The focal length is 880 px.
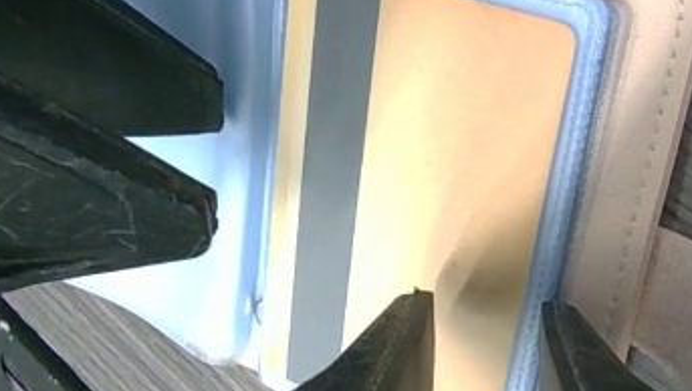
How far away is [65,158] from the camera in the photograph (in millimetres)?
138

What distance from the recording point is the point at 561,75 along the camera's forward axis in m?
0.13

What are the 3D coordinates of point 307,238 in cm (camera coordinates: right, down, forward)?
(-0.7, 0.9, 17.5)

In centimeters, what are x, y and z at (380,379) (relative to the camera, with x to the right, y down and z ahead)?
(0.4, 2.2, 10.5)

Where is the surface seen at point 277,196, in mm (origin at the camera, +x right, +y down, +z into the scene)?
(-13, 0, 178)

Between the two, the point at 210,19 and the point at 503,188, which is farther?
the point at 210,19

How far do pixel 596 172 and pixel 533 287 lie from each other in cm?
2.3

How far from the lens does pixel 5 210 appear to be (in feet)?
0.47

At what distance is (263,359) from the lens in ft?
0.64

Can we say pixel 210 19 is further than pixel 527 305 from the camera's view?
Yes

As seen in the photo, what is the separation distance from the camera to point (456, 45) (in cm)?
14.4

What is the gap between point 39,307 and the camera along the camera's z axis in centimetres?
26.2

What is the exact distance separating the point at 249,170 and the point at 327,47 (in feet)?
0.11

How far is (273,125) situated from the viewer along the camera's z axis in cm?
17.5

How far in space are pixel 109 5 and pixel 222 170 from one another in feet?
0.13

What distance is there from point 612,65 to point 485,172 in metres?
0.03

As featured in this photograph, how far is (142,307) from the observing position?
0.22 metres

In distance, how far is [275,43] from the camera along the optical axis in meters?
0.17

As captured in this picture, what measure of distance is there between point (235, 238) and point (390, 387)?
0.09 meters

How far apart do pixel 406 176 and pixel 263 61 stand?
0.04 meters
